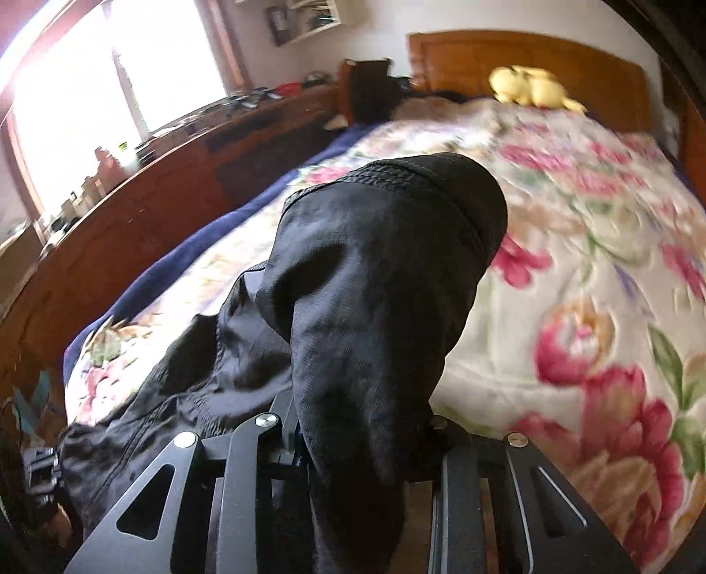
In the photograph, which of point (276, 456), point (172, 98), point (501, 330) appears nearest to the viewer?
point (276, 456)

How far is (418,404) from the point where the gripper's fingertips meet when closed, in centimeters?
5.9

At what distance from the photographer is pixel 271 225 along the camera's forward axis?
0.441 m

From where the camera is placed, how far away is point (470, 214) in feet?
0.294

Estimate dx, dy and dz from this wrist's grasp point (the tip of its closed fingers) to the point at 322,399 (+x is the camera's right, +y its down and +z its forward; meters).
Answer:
(-0.010, -0.009, -0.057)

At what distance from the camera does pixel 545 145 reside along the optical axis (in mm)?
536

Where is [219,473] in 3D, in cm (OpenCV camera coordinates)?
(-3.9, 5.0, 6.0)

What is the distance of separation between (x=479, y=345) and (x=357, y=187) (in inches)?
6.54

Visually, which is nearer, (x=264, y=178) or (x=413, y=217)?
(x=413, y=217)

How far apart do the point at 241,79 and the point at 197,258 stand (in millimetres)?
1510

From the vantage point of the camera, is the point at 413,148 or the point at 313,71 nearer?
the point at 413,148

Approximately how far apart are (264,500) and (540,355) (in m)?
0.230

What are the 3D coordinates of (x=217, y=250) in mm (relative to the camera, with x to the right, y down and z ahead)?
(-233, -85, 425)

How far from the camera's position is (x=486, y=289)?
0.246 meters

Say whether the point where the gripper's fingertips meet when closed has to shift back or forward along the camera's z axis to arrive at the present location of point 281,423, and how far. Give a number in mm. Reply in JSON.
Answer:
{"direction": "back", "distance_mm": 53}

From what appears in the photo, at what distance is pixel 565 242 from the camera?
0.915 ft

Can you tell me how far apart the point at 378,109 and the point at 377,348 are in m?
1.295

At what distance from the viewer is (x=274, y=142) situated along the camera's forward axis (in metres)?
1.172

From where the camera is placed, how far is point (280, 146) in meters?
1.208

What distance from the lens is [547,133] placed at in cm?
60.4

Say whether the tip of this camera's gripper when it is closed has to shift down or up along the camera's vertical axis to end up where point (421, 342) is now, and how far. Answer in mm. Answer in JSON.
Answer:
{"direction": "up", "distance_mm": 24}

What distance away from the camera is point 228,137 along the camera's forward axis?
0.975 meters

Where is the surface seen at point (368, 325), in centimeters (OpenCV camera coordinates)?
(0.4, 0.7, 7.3)

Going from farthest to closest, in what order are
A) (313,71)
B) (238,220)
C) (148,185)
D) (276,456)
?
1. (313,71)
2. (148,185)
3. (238,220)
4. (276,456)

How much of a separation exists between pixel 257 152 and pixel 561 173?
1230 mm

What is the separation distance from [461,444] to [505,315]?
18.5 centimetres
